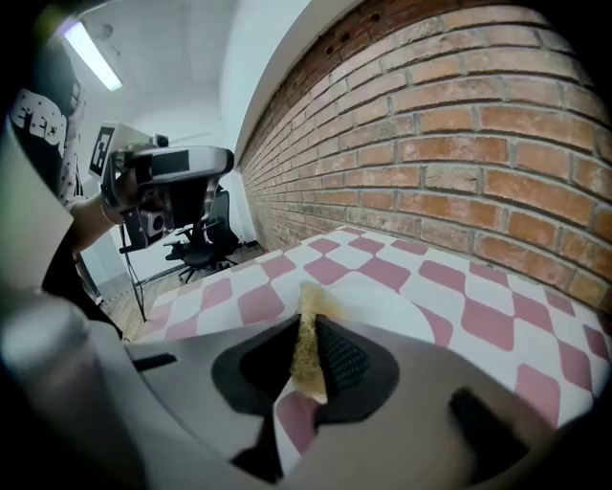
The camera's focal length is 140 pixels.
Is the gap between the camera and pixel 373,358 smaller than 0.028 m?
No.
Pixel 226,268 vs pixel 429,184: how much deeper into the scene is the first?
Seen from the camera, pixel 226,268 lies further off than pixel 429,184 by about 1.435 m.
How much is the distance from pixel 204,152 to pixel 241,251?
Measured in 3D, the distance from pixel 204,152 to pixel 241,251 is 2.619 m.
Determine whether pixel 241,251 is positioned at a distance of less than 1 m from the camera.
No.
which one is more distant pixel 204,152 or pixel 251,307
Measured from the camera, the farther of pixel 204,152 and pixel 251,307 is pixel 251,307.
